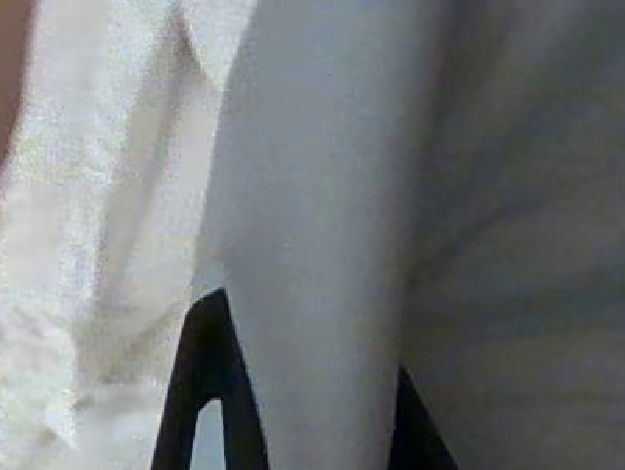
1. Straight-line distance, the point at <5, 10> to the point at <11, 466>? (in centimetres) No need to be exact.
130 cm
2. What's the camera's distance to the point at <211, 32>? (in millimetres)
729 mm
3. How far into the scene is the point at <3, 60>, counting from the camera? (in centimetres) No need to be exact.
211 cm
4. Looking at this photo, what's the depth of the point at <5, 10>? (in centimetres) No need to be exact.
210 cm
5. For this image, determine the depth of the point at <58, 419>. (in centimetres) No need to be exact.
92 cm
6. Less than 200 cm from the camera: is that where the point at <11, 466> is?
yes
